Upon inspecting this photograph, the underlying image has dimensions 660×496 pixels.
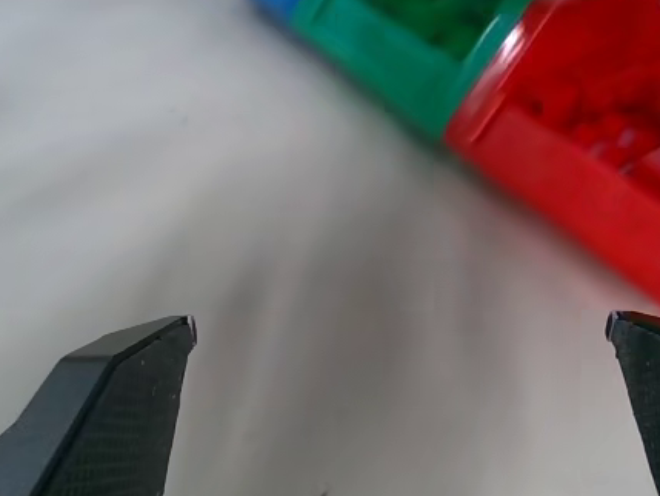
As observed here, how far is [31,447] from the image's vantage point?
6.3 cm

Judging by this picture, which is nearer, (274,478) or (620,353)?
(620,353)

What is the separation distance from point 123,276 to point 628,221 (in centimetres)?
18.1

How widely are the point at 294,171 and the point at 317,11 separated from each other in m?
0.09

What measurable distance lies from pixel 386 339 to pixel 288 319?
3.5 cm

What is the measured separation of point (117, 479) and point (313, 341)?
0.440 ft

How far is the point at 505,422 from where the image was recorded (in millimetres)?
178

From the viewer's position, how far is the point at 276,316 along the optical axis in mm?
213

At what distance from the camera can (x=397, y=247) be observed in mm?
236

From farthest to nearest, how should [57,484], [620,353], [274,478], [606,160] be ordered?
[606,160], [274,478], [620,353], [57,484]

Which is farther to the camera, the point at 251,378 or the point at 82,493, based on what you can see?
the point at 251,378

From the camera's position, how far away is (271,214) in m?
0.25

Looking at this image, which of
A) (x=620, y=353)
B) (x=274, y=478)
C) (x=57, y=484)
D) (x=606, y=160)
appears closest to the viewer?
(x=57, y=484)

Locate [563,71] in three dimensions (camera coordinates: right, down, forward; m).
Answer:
(0.096, -0.073, 0.247)

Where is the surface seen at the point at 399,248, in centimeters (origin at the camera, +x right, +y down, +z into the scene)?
(2.7, 0.0, 23.5)

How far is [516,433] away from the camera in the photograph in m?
0.17

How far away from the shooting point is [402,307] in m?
0.21

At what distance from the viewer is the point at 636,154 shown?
0.744ft

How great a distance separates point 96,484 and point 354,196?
0.662 ft

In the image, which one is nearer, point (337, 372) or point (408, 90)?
point (337, 372)

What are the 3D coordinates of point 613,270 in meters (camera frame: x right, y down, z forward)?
(0.108, 0.008, 0.223)

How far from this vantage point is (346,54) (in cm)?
29.1
